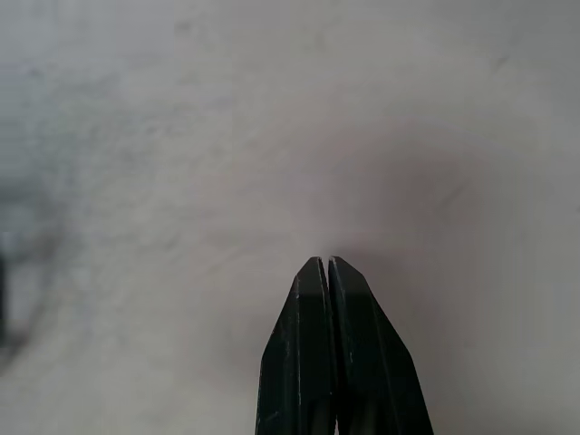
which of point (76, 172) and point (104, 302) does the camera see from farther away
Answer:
point (76, 172)
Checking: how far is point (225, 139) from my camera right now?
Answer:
about 143 millimetres
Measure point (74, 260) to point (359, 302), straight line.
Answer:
about 104 millimetres
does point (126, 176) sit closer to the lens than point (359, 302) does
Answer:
no
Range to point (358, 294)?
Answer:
about 78 millimetres
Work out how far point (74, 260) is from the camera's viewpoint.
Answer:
about 125 millimetres
